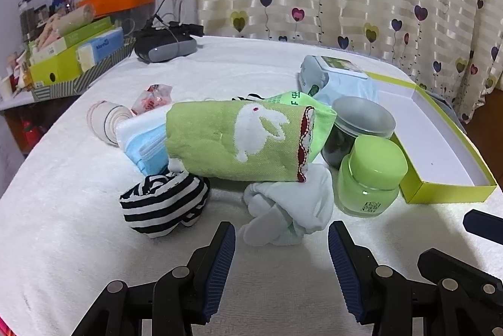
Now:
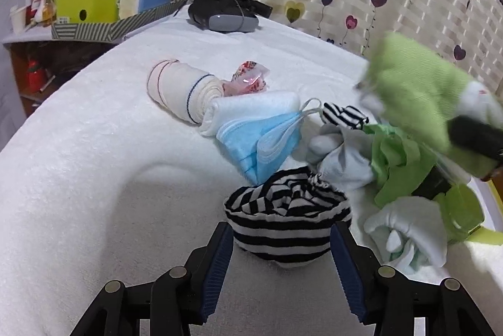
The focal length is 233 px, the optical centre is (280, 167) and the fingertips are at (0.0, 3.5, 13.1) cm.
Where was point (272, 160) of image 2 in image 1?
[149, 158]
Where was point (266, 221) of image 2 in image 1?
[132, 201]
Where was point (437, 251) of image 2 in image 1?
[307, 212]
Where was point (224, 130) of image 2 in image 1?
[127, 144]
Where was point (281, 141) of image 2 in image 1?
[161, 141]
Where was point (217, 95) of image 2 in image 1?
[122, 119]
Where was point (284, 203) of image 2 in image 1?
[141, 186]
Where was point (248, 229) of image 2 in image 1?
[127, 210]
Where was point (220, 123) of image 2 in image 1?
[125, 140]
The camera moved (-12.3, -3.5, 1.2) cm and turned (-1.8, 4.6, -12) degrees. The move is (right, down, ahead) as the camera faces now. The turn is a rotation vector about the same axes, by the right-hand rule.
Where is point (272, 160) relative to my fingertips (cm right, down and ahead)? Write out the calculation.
In image 1: (149, 158)
Lens distortion: too large to triangulate
Depth ≈ 17.0 cm
Right of the camera = (x - centre x) · depth / focal length = (272 - 280) · 17.0 / 233 = -0.6 cm
Down from the camera = (y - centre y) · depth / focal length = (160 - 167) · 17.0 / 233 = -0.5 cm
From the fingertips = (right, down, depth) - fingertips = (-0.6, -0.5, 17.0) - (0.0, 3.5, 13.1) = (-0.6, -4.0, 3.9) cm
Would closing now pinch that exact spot? no
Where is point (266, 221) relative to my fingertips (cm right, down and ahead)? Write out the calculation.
In image 1: (132, 201)
Lens distortion: too large to triangulate
Depth ≈ 13.4 cm
Right of the camera = (x - centre x) · depth / focal length = (266 - 280) · 13.4 / 233 = -0.8 cm
Down from the camera = (y - centre y) · depth / focal length = (221 - 167) · 13.4 / 233 = 3.1 cm
From the fingertips = (right, down, depth) - fingertips = (-0.8, 3.1, 13.4) - (0.0, 3.5, 13.1) = (-0.8, -0.4, 0.3) cm
Would closing now pinch that exact spot? yes
